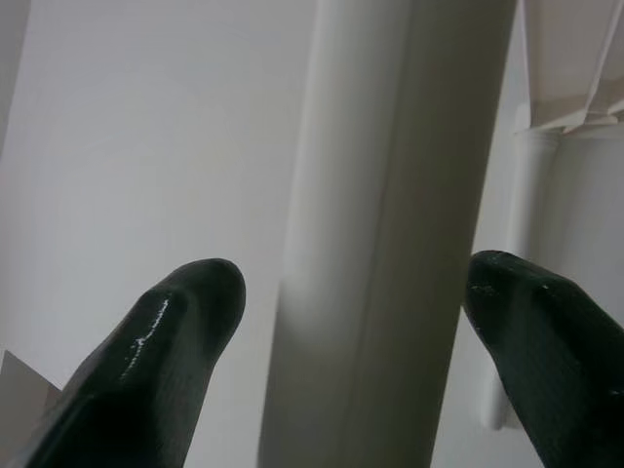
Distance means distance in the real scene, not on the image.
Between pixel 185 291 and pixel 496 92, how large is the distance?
63 millimetres

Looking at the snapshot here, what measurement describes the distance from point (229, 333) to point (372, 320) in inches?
1.68

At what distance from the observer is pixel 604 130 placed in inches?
16.04

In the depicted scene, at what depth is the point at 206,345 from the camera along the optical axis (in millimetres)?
80

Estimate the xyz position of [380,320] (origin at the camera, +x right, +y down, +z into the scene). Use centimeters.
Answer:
(1.0, 1.4, 6.4)

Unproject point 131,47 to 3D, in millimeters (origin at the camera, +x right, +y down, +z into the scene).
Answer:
(-367, -364, 780)

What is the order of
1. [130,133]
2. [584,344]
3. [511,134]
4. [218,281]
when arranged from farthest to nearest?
[130,133] → [511,134] → [218,281] → [584,344]

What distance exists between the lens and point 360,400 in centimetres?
6.5

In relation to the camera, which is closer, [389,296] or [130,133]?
[389,296]

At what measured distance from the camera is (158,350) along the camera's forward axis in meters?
0.061

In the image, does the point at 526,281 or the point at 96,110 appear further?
the point at 96,110

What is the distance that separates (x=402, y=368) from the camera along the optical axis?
65 millimetres

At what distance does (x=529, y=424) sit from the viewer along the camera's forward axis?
7.4 cm

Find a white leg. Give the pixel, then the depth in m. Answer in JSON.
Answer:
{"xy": [390, 244], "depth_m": 0.062}

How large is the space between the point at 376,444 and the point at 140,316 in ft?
0.146

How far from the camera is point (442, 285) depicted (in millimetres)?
65

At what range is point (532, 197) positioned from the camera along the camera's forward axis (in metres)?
0.447

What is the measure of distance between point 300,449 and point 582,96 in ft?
1.328
